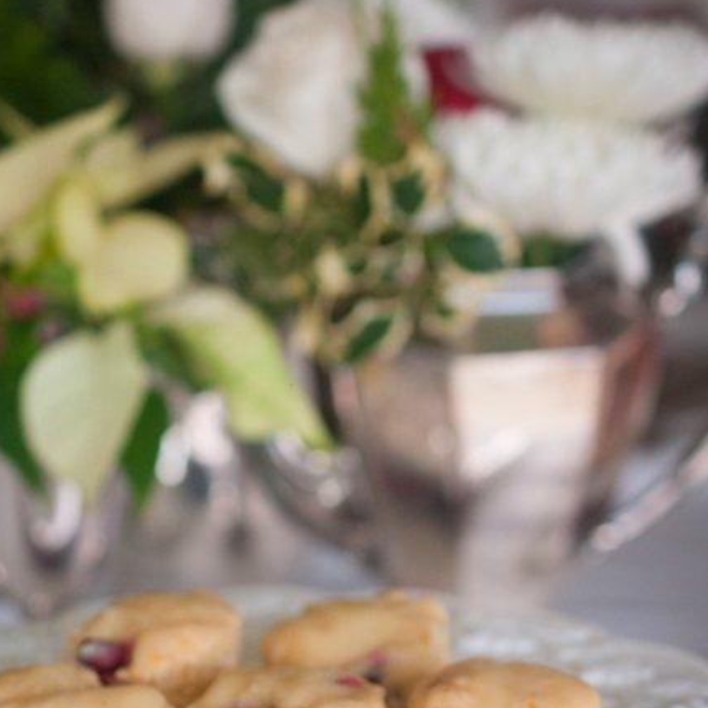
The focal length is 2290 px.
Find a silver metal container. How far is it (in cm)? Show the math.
Location: (504, 433)
Edges: (392, 578), (613, 285)
Size in the image = sqrt((613 - 392)^2 + (578 - 285)^2) = 367 px
Actual size: about 13.6 cm
Distance = focal length * actual size / size in the image = 2290 * 13.6 / 367 = 84.9 cm
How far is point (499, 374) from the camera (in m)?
0.831
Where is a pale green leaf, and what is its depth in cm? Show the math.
Location: (83, 404)
Edges: (63, 478), (111, 325)
Size in the image = sqrt((111 - 63)^2 + (478 - 325)^2) = 160 px
Actual size: about 5.5 cm
Distance = focal length * actual size / size in the image = 2290 * 5.5 / 160 = 78.7 cm
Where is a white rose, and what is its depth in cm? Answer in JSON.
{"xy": [298, 86], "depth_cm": 78.8}
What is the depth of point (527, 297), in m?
0.829
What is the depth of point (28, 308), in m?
0.836
